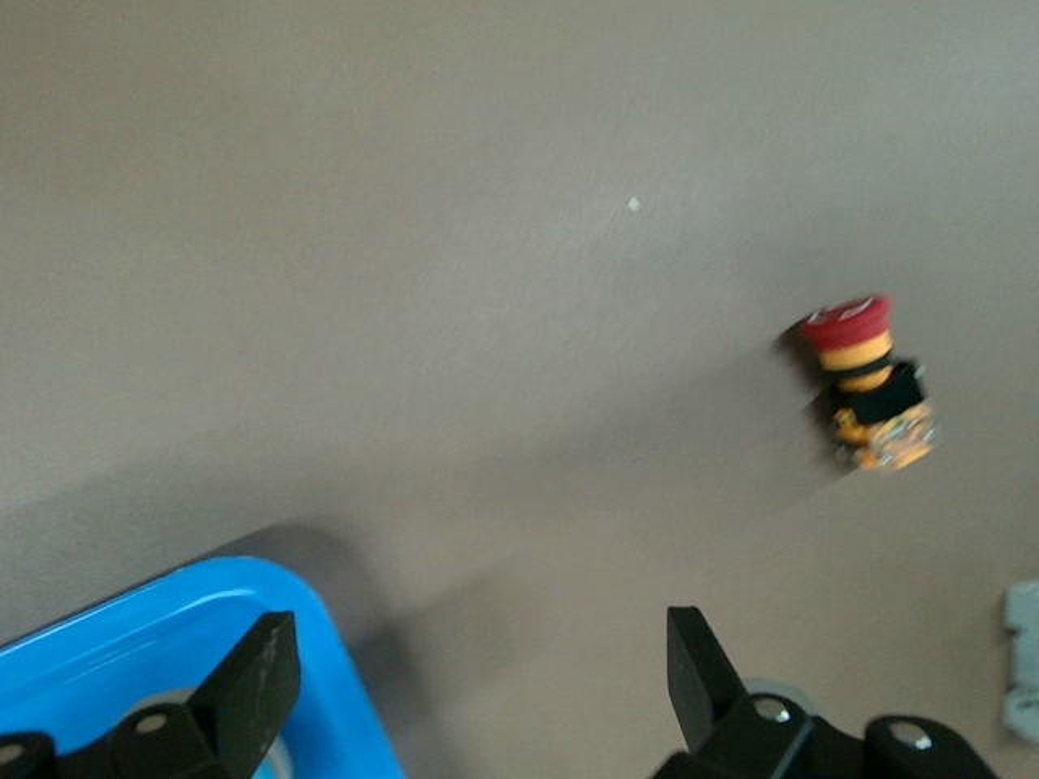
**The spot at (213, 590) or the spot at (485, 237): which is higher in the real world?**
spot at (213, 590)

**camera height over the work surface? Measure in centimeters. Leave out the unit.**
27.3

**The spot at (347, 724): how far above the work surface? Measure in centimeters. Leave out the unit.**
3.2

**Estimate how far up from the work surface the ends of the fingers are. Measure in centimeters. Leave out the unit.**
11.1

